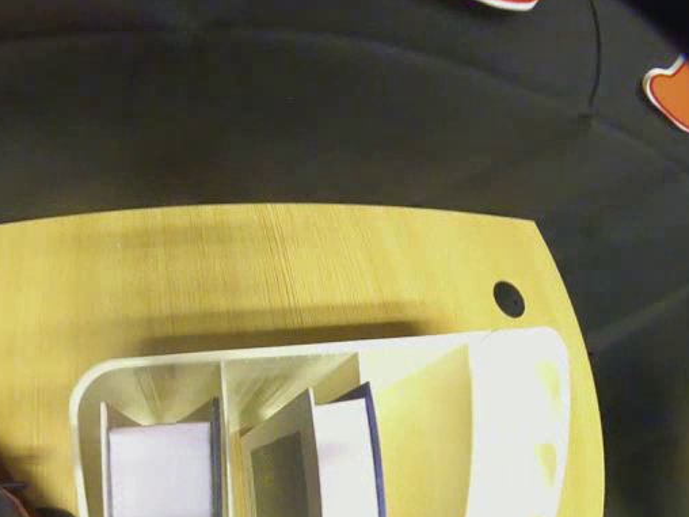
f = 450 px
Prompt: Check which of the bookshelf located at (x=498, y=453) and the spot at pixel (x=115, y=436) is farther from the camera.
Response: the bookshelf located at (x=498, y=453)

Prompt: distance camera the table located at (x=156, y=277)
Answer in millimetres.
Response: approx. 434mm

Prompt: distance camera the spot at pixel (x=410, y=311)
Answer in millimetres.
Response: approx. 521mm

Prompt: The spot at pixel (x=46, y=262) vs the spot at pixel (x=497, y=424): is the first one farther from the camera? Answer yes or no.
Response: yes

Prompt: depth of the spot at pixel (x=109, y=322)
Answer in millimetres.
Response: approx. 386mm

